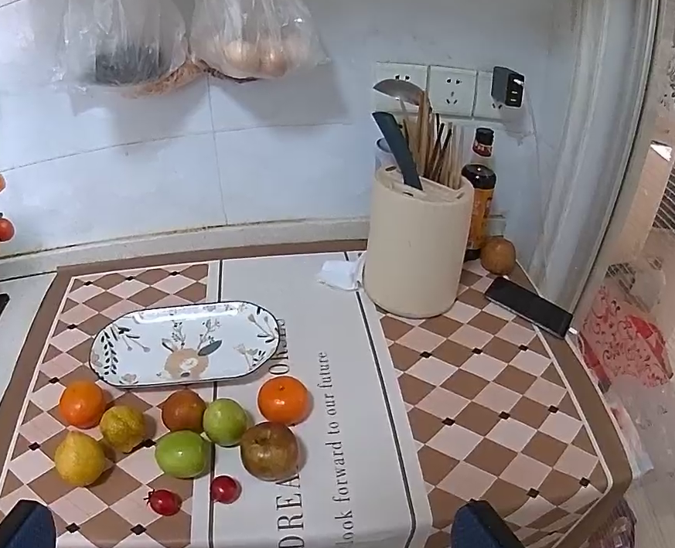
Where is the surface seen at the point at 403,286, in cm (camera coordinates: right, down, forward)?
(9.8, 1.7, 71.1)

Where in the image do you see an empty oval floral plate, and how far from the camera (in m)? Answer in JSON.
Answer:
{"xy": [189, 355], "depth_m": 0.646}

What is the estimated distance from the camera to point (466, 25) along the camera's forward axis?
0.701 meters

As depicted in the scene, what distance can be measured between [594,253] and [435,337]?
36.1cm

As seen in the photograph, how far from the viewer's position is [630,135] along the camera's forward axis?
0.663 metres

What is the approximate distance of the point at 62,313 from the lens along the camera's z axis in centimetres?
72.1

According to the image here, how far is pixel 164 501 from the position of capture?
0.447 metres

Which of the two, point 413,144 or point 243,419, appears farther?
point 413,144

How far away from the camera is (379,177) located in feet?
2.228

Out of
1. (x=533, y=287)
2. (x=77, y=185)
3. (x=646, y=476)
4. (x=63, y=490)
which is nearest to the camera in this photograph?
(x=63, y=490)

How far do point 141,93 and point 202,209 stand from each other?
25.2cm

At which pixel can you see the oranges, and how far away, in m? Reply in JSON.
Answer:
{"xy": [83, 403], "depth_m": 0.523}

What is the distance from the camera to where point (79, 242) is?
814mm

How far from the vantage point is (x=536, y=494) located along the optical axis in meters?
0.499

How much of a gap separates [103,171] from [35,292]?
0.269 m

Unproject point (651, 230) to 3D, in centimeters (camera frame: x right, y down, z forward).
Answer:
(55.4, -10.4, 70.7)

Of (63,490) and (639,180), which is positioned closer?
(63,490)

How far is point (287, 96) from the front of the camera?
0.738m

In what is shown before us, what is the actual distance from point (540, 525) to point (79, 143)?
0.911 m
